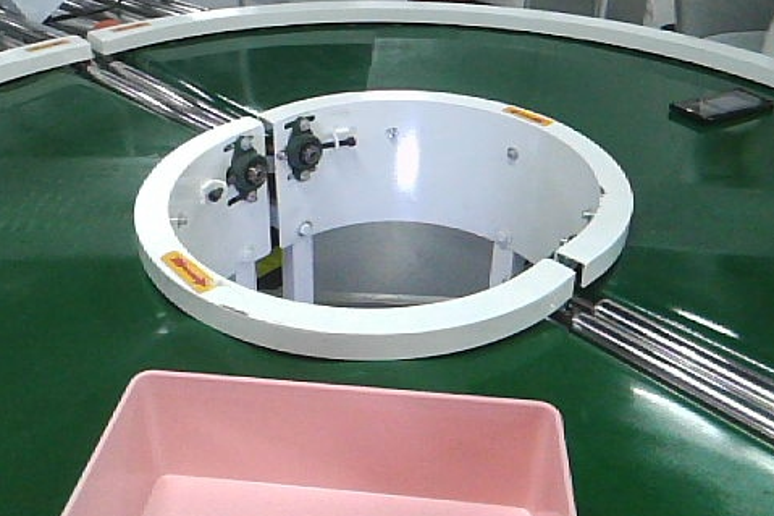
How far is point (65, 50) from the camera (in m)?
1.512
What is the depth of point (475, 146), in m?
1.271
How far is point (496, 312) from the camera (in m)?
0.786
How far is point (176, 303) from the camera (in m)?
0.846
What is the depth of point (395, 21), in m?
1.754
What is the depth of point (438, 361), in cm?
77.0
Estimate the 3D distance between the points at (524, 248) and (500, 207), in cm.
7.5
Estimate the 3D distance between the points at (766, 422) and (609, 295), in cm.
22.2
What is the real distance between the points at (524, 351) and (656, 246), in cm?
28.1
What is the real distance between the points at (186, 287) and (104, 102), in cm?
66.3
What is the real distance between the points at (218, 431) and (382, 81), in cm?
93.4
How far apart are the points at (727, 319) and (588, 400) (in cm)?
21.2
